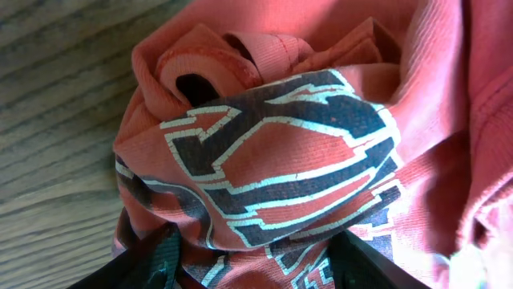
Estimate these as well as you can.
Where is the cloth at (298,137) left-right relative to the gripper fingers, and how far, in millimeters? right 11
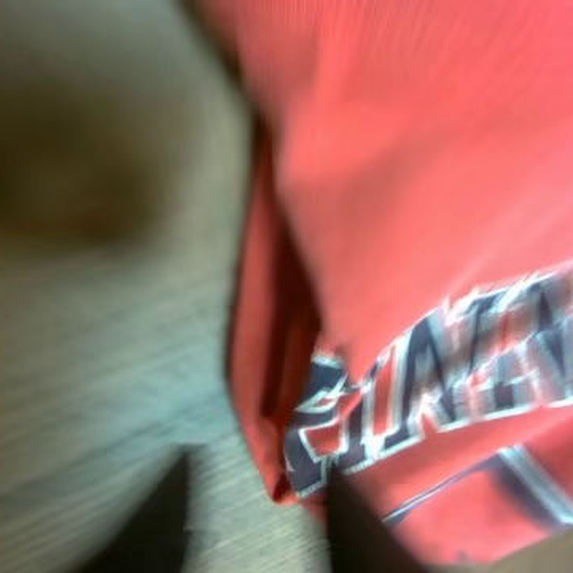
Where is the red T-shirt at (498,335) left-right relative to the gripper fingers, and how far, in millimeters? right 65
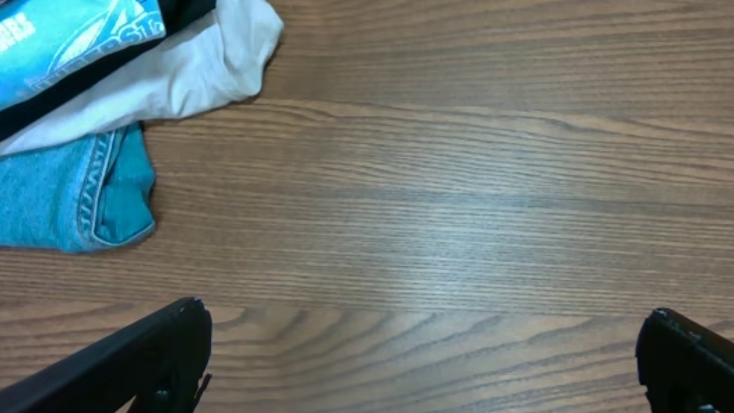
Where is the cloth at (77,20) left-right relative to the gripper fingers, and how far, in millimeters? left 197
